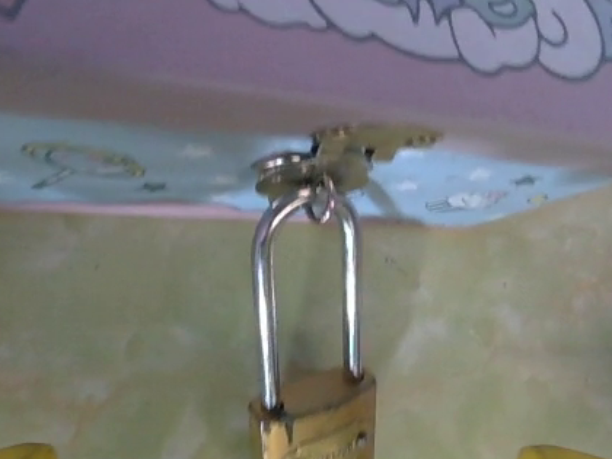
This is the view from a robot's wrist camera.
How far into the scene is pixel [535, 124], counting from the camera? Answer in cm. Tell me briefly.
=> The depth at pixel [535, 124] is 9 cm.
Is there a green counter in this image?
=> Yes
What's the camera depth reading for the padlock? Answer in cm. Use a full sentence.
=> The range from the camera to the padlock is 12 cm.
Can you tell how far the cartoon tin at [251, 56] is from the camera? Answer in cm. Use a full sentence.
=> Measured from the camera, the cartoon tin at [251, 56] is 7 cm away.
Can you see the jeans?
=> No
